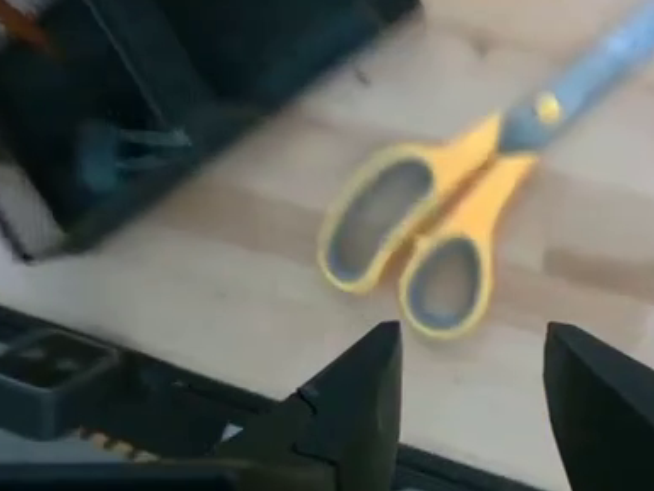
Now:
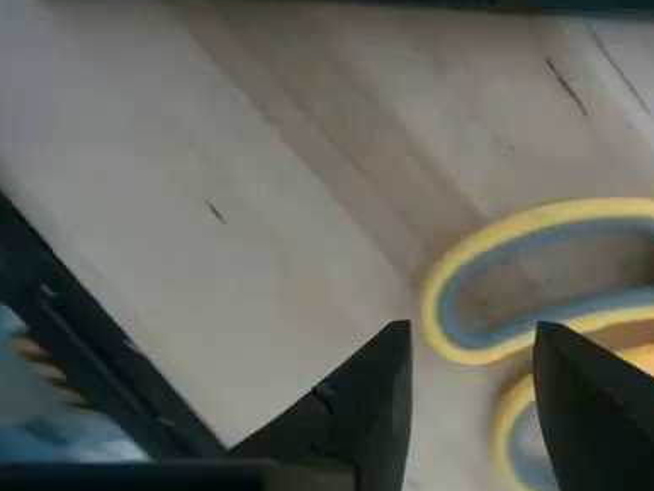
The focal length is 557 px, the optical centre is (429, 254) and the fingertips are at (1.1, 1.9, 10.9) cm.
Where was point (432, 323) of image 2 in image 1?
[335, 278]
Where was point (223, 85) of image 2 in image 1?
[192, 238]
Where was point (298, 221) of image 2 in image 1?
[255, 274]
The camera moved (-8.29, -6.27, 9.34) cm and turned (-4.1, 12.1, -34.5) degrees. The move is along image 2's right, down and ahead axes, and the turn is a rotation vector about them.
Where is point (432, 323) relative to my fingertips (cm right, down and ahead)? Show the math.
In image 1: (335, 278)
Lens distortion: small
With the camera's turn undone = (335, 278) rotated by (4.1, -12.1, 34.5) degrees = (230, 144)
Shift in x = 230 - 432 = -202 px
Pixels from centre = 230 - 429 = -199 px
Depth = (focal length * move right - pixels from centre * move ahead) / shift = (557 * (-8.29) - (-199) * 9.34) / (-202) = (-4617.53 - (-1858.66)) / (-202) = -2758.87 / (-202) = 13.7 cm
Right of the camera = (x - centre x) * depth / focal length = (432 - 429) * 13.7 / 557 = 0.1 cm
Down from the camera = (y - centre y) * depth / focal length = (323 - 254) * 13.7 / 557 = 1.7 cm
Offset = (right, down, depth) - fingertips = (0.1, 1.7, 13.7) - (1.1, 1.9, 10.9) = (-1.0, -0.2, 2.8) cm
Would closing now pinch that exact spot? no
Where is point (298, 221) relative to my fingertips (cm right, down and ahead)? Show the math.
In image 1: (255, 274)
Lens distortion: small
With the camera's turn undone = (255, 274) rotated by (4.1, -12.1, 34.5) degrees = (155, 87)
Shift in x = 155 - 298 = -143 px
Pixels from centre = 155 - 429 = -274 px
Depth = (focal length * move right - pixels from centre * move ahead) / shift = (557 * (-8.29) - (-274) * 9.34) / (-143) = (-4617.53 - (-2559.16)) / (-143) = -2058.37 / (-143) = 14.4 cm
Right of the camera = (x - centre x) * depth / focal length = (298 - 429) * 14.4 / 557 = -3.4 cm
Down from the camera = (y - centre y) * depth / focal length = (221 - 254) * 14.4 / 557 = -0.9 cm
Offset = (right, down, depth) - fingertips = (-3.4, -0.9, 14.4) - (1.1, 1.9, 10.9) = (-4.5, -2.8, 3.5) cm
Would closing now pinch that exact spot? no
